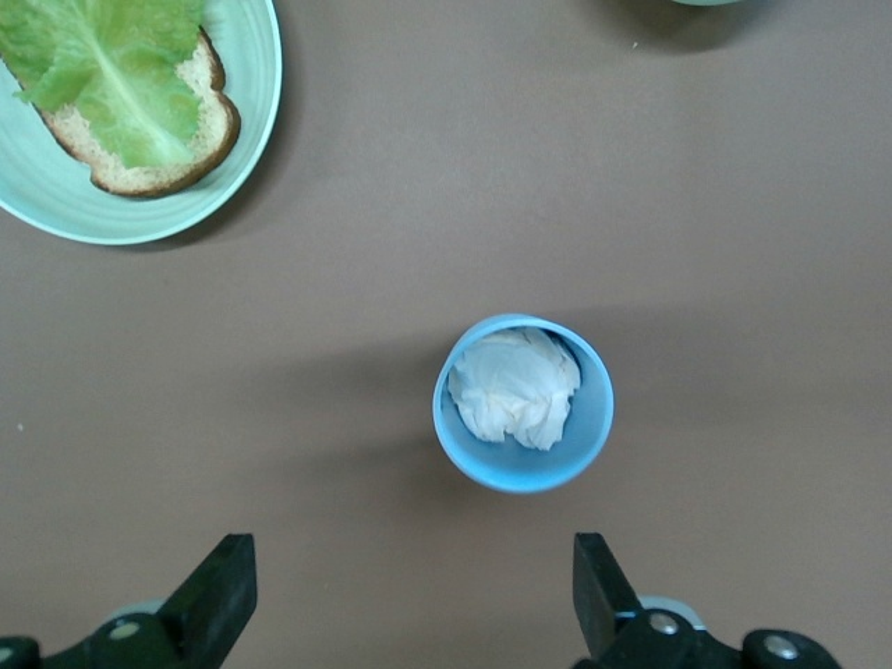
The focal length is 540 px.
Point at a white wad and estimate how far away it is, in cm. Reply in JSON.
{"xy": [516, 388], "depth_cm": 28.5}
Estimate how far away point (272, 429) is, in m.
0.35
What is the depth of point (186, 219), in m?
0.31
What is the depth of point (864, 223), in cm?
32.3
